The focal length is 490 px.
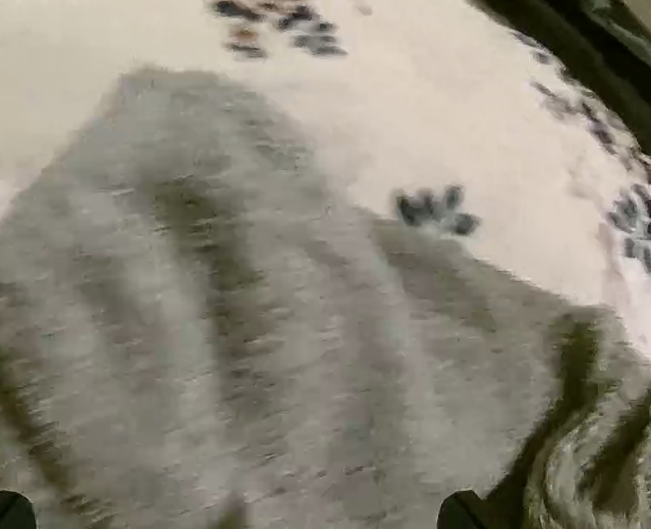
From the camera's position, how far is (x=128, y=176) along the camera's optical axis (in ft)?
0.63

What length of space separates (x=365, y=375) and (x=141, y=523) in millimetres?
115

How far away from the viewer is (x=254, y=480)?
17.9cm

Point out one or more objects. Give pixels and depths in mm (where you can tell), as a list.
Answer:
- grey fluffy pants (200, 352): 184 mm
- dark folded garment (620, 28)

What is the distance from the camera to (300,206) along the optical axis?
0.716 ft

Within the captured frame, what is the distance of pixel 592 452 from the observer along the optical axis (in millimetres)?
236

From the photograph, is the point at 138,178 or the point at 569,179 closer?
the point at 138,178

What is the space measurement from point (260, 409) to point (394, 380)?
2.55 inches

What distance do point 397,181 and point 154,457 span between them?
171 mm

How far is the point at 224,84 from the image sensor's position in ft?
0.73

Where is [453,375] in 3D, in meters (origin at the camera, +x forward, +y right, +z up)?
(0.230, 0.064, -0.052)

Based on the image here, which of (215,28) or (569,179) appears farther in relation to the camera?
(569,179)

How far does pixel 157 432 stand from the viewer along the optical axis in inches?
6.63

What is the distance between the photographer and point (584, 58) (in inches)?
14.93

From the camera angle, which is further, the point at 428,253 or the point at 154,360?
the point at 428,253

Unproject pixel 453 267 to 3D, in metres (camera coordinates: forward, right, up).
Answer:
(0.238, 0.064, 0.000)

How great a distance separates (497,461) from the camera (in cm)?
22.8

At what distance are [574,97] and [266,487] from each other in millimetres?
369
